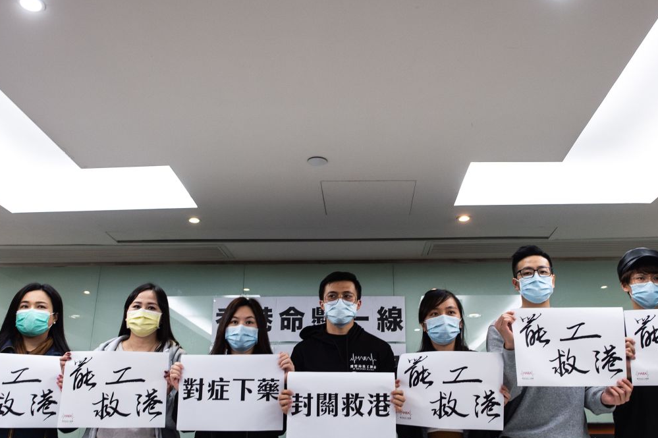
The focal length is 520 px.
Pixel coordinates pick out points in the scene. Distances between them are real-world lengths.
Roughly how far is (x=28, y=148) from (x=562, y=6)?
3208 millimetres

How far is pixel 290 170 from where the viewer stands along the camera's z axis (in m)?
3.12

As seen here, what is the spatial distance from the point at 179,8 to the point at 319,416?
1.55 m

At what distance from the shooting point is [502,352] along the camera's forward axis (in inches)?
80.1

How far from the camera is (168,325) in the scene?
7.86 feet

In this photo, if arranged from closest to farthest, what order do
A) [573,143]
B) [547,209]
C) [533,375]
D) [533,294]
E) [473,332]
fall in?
[533,375] → [533,294] → [573,143] → [547,209] → [473,332]

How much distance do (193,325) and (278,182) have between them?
1.88 meters

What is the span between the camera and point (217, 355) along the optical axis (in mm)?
2043

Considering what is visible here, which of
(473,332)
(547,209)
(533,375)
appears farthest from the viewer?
(473,332)

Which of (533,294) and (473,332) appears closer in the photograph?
(533,294)

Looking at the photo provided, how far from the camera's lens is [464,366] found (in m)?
1.87

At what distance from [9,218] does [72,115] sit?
1.55 m

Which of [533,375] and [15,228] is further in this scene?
[15,228]

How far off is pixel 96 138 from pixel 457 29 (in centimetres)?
193

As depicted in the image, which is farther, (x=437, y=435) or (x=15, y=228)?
(x=15, y=228)

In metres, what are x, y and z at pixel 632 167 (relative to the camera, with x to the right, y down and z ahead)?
(2.01, -0.34, 3.43)

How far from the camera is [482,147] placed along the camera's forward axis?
287cm

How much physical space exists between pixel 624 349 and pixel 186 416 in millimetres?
1584

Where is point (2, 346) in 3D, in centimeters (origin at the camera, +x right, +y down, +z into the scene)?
(-143, 56, 229)

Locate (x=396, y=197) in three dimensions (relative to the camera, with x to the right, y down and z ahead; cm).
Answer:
(45, -14, 346)

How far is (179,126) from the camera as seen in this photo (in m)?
2.69

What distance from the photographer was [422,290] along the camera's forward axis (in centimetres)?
448

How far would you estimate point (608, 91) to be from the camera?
2.39m
